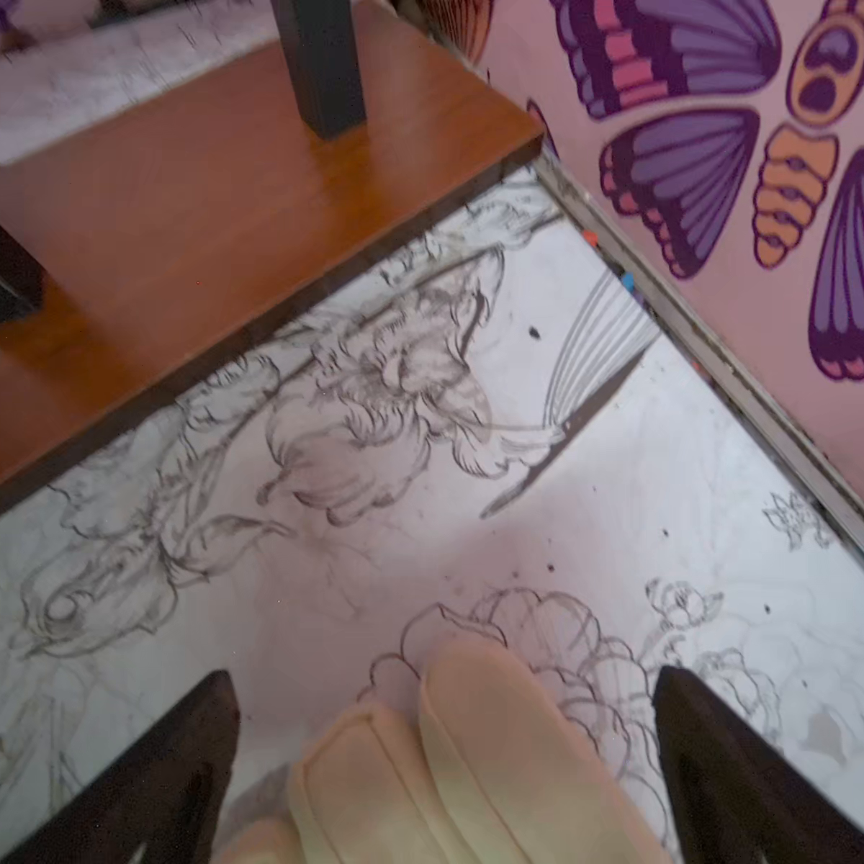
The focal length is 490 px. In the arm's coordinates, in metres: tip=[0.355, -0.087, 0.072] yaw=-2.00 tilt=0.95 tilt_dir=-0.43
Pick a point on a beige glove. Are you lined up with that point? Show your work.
Beige glove: pixel (489, 764)
Where the gripper would land if lowered straight down: (451, 700)
Gap right in the picture ≈ 0.010 m
Gap up in the picture ≈ -0.013 m
Picture right, in the arm's axes = (cos(yaw), sin(yaw)) = (cos(-2.00), sin(-2.00)) = (-0.416, -0.909)
Picture up, in the arm's axes = (-sin(yaw), cos(yaw)) = (0.909, -0.416)
Move = gap right × picture right + gap up × picture up = 0.010 × (-0.416, -0.909) + (-0.013) × (0.909, -0.416) = (-0.016, -0.004) m
New position = tip + move = (0.355, -0.087) + (-0.016, -0.004) = (0.339, -0.091) m
Length of the move = √((-0.016)² + (-0.004)²) = 0.016 m
Lined up (within 0.02 m)? 0.016 < 0.02, so yes
